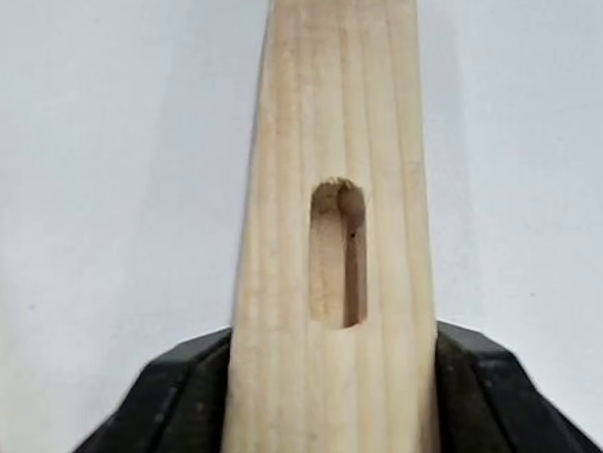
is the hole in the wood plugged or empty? empty
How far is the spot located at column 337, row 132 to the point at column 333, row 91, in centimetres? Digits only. 1.1
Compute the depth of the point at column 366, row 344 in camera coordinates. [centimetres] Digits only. 7.5
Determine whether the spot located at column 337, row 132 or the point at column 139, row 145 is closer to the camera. spot located at column 337, row 132
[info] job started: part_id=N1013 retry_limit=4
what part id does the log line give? N1013
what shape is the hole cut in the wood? a long slot with rounded ends
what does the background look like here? it's a plain, pale white surface.
